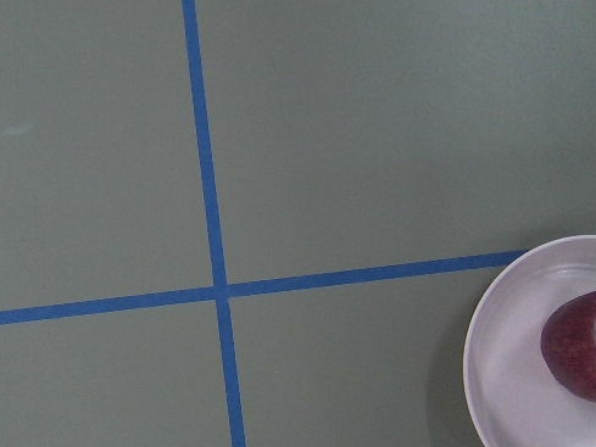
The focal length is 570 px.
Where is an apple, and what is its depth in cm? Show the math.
Pixel: (583, 336)
Edges: (583, 295), (583, 397)
Apparent size = 397 − 295 = 102 px
Real size ≈ 6.8 cm
Depth = focal length × real size ÷ apparent size = 570 × 6.8 ÷ 102 = 38.0 cm
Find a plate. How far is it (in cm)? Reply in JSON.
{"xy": [556, 442], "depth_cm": 40.9}
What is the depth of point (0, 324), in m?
0.422
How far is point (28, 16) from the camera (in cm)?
44.6
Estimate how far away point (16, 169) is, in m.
0.433
